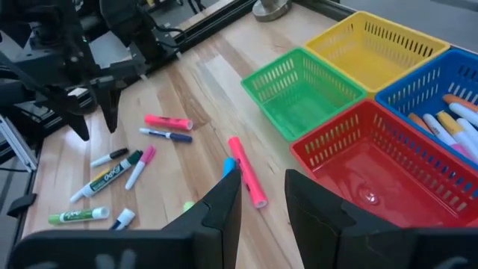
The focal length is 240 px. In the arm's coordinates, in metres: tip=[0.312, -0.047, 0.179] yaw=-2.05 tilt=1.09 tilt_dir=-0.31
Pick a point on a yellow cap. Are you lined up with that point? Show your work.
Yellow cap: at (450, 124)
Going straight down, the gripper lands at: (309, 267)
Offset right in the picture ≈ 0.184 m
Offset up in the picture ≈ 0.129 m
Picture right, in the arm's axes = (cos(yaw), sin(yaw)) = (cos(-2.05), sin(-2.05)) = (-0.461, -0.887)
Picture up, in the arm's axes = (-sin(yaw), cos(yaw)) = (0.887, -0.461)
Move = offset right × picture right + offset up × picture up = 0.184 × (-0.461, -0.887) + 0.129 × (0.887, -0.461) = (0.030, -0.223) m
Target = tip + move = (0.312, -0.047) + (0.030, -0.223) = (0.342, -0.270) m
Length of the move = √(0.030² + (-0.223)²) = 0.225 m
Lined up (within 0.02 m)? 0.225 ≥ 0.02, so no
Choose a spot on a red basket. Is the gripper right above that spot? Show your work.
Red basket: at (364, 155)
Going straight down, the gripper lands at: (309, 267)
Offset right in the picture ≈ 0.089 m
Offset up in the picture ≈ 0.118 m
Picture right, in the arm's axes = (cos(yaw), sin(yaw)) = (cos(-2.05), sin(-2.05)) = (-0.461, -0.887)
Picture up, in the arm's axes = (-sin(yaw), cos(yaw)) = (0.887, -0.461)
Move = offset right × picture right + offset up × picture up = 0.089 × (-0.461, -0.887) + 0.118 × (0.887, -0.461) = (0.064, -0.133) m
Target = tip + move = (0.312, -0.047) + (0.064, -0.133) = (0.376, -0.180) m
Length of the move = √(0.064² + (-0.133)²) = 0.148 m
Lined up (within 0.02 m)? 0.148 ≥ 0.02, so no
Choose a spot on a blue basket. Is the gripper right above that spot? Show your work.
Blue basket: at (447, 75)
Going straight down, the gripper lands at: (309, 267)
Offset right in the picture ≈ 0.204 m
Offset up in the picture ≈ 0.189 m
Picture right, in the arm's axes = (cos(yaw), sin(yaw)) = (cos(-2.05), sin(-2.05)) = (-0.461, -0.887)
Picture up, in the arm's axes = (-sin(yaw), cos(yaw)) = (0.887, -0.461)
Move = offset right × picture right + offset up × picture up = 0.204 × (-0.461, -0.887) + 0.189 × (0.887, -0.461) = (0.074, -0.268) m
Target = tip + move = (0.312, -0.047) + (0.074, -0.268) = (0.386, -0.315) m
Length of the move = √(0.074² + (-0.268)²) = 0.278 m
Lined up (within 0.02 m)? 0.278 ≥ 0.02, so no
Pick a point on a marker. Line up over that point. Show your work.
Marker: at (148, 155)
Going straight down, the gripper lands at: (309, 267)
Offset right in the picture ≈ -0.246 m
Offset up in the picture ≈ 0.194 m
Picture right, in the arm's axes = (cos(yaw), sin(yaw)) = (cos(-2.05), sin(-2.05)) = (-0.461, -0.887)
Picture up, in the arm's axes = (-sin(yaw), cos(yaw)) = (0.887, -0.461)
Move = offset right × picture right + offset up × picture up = -0.246 × (-0.461, -0.887) + 0.194 × (0.887, -0.461) = (0.285, 0.129) m
Target = tip + move = (0.312, -0.047) + (0.285, 0.129) = (0.597, 0.082) m
Length of the move = √(0.285² + 0.129²) = 0.313 m
Lined up to begin with (within 0.02 m)? 0.313 ≥ 0.02, so no
